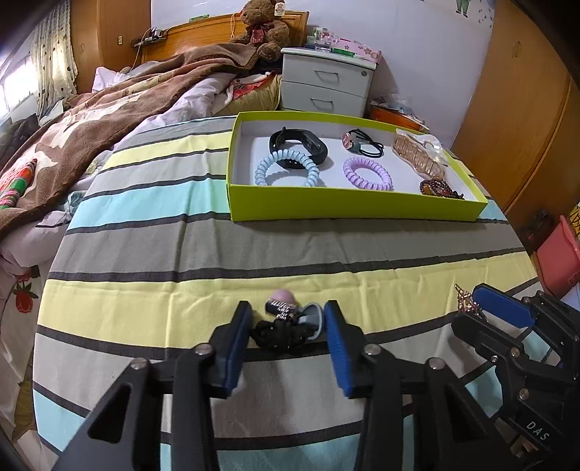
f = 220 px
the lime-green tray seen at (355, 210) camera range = 167 millimetres
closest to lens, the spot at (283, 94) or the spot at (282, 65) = the spot at (282, 65)
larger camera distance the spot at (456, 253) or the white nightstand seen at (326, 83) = the white nightstand seen at (326, 83)
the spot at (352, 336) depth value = 88 millimetres
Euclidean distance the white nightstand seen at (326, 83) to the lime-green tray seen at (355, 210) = 890 millimetres
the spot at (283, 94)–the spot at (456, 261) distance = 1000 millimetres
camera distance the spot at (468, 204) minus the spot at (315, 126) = -77 millimetres
